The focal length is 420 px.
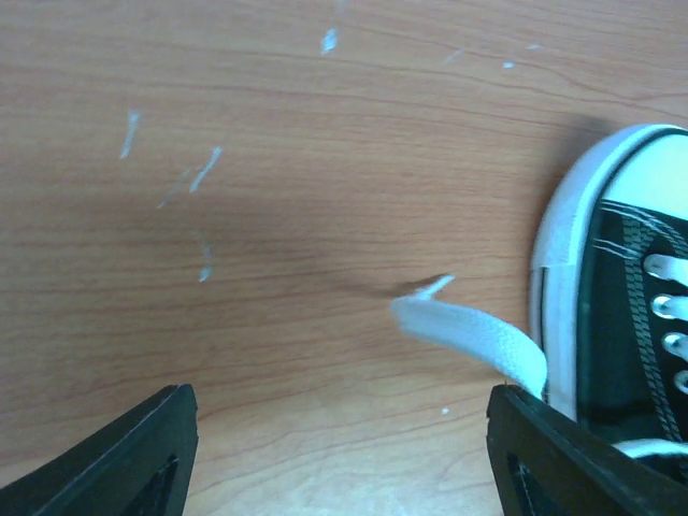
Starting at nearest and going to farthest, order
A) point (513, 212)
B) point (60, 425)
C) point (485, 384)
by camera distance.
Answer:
1. point (60, 425)
2. point (485, 384)
3. point (513, 212)

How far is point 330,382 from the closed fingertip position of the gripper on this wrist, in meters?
0.07

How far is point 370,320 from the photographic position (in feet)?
0.56

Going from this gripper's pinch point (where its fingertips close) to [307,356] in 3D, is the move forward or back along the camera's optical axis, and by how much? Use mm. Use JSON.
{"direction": "forward", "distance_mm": 66}

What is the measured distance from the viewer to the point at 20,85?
0.487 ft

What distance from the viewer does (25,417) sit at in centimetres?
13.0

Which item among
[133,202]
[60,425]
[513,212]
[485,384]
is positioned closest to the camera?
[60,425]

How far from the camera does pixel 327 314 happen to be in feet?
0.55

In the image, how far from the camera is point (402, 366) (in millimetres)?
172

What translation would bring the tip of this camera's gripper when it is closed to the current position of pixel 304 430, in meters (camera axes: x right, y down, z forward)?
(-0.014, 0.029, 0.060)

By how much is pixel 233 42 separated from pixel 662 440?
0.793ft

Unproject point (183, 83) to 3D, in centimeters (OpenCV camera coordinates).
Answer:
(-6.3, -7.1, 16.7)

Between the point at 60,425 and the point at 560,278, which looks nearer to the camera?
the point at 60,425

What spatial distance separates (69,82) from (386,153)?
0.418ft

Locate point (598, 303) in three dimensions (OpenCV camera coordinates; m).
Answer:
(0.109, 0.018, 0.176)

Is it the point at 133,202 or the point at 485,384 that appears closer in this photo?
the point at 133,202

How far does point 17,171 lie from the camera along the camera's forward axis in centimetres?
14.3

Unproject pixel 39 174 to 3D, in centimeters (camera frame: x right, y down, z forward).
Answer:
(-10.5, -3.0, 14.4)

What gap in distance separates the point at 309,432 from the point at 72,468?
10.4 cm

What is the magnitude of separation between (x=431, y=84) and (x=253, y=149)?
0.10 m

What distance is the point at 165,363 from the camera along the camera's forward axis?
5.71 inches

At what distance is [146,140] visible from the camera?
158mm

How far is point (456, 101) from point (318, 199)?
9.2 cm

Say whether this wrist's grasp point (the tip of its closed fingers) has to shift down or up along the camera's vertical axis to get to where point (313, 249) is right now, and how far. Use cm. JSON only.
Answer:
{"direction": "up", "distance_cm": 3.9}

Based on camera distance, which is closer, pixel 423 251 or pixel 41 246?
pixel 41 246

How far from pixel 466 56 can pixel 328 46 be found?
76 millimetres

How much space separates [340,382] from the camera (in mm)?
163
